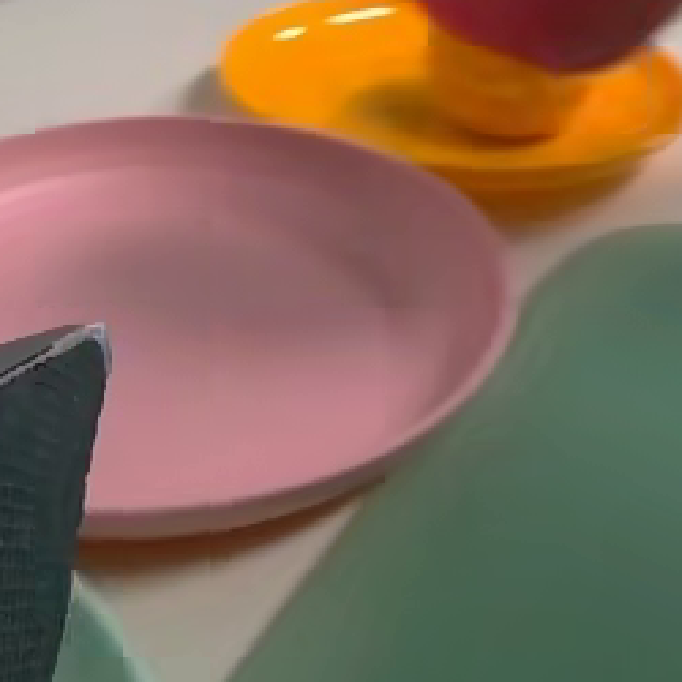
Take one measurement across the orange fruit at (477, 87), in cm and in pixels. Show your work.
Real size ≈ 5.9 cm
Endpoints: (425, 70), (568, 116)
Apparent size = √((568 - 425)² + (116 - 70)²) = 150 px
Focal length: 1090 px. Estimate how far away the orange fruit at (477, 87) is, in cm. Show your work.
Distance = focal length · real size / apparent size = 1090 · 5.9 / 150 = 42.9 cm
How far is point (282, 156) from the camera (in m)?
0.374
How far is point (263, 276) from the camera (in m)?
0.330
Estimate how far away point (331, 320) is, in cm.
31.2
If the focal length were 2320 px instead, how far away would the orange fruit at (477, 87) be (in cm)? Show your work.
Distance = focal length · real size / apparent size = 2320 · 5.9 / 150 = 91.3 cm
